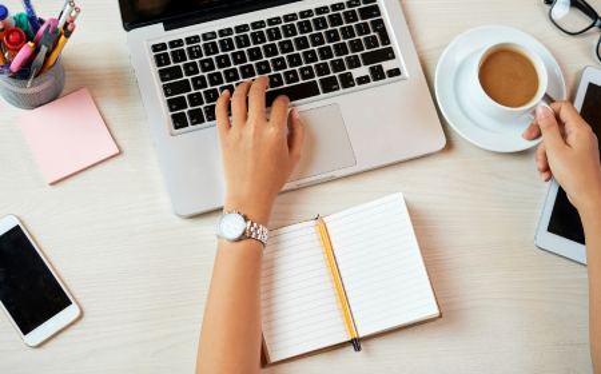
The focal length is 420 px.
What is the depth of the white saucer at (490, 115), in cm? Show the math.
Edge pixels: (434, 89), (566, 89)
Actual size across the view: about 22.5 cm
Size in the image = 566 - 434 = 132 px
Distance from the camera = focal length * actual size / size in the image = 420 * 22.5 / 132 = 71.6 cm
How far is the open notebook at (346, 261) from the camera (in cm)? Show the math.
Edge pixels: (261, 300), (421, 253)
Actual size across the view: about 25.8 cm
Size in the image = sqrt((421 - 261)^2 + (300 - 253)^2) = 167 px
Distance from the camera = focal length * actual size / size in the image = 420 * 25.8 / 167 = 64.9 cm
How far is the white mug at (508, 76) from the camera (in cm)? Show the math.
Edge pixels: (505, 42), (505, 121)
Actual size across the view: about 12.5 cm
Size in the image = 121 - 42 = 79 px
Distance from the camera = focal length * actual size / size in the image = 420 * 12.5 / 79 = 66.5 cm
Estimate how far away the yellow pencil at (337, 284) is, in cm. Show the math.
Edge pixels: (318, 216), (358, 351)
Actual size across the view: about 21.7 cm
Size in the image = sqrt((358 - 318)^2 + (351 - 216)^2) = 141 px
Distance from the camera = focal length * actual size / size in the image = 420 * 21.7 / 141 = 64.6 cm
